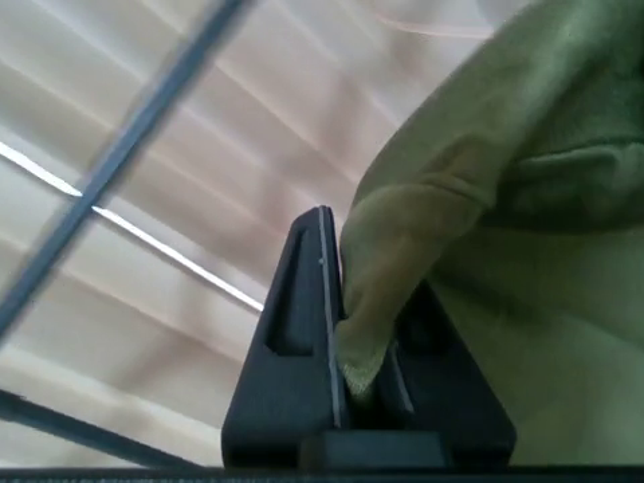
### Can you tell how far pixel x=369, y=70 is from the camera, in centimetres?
74.7

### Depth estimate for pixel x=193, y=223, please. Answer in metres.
0.688

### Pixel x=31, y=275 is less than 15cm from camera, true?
no

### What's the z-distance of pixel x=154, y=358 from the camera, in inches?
28.0

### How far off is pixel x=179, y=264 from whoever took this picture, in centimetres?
69.6

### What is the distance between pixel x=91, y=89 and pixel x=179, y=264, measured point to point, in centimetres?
28.5

